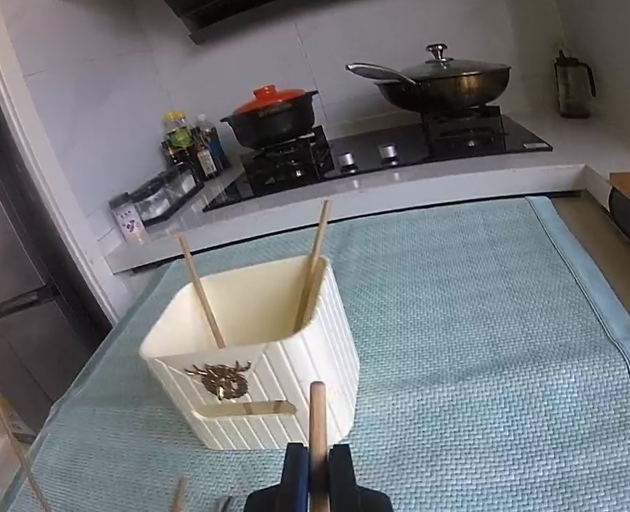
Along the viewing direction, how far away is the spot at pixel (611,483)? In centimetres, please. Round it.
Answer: about 21 cm
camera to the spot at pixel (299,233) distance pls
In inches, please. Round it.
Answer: about 30 in
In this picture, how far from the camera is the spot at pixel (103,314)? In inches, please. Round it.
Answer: about 35 in
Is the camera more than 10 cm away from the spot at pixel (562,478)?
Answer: yes
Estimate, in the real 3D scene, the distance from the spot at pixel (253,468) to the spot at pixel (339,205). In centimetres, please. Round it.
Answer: about 50 cm
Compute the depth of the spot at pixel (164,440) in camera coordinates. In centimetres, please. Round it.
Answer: about 39 cm
